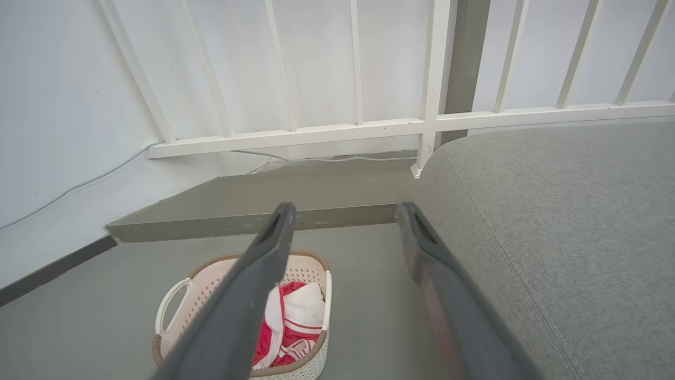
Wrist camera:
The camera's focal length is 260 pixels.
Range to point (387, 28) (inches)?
33.0
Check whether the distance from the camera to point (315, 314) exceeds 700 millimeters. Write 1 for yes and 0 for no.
0
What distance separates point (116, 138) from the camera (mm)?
712
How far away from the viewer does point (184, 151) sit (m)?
0.783
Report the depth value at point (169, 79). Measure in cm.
75.6
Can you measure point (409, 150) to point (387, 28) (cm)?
42.7
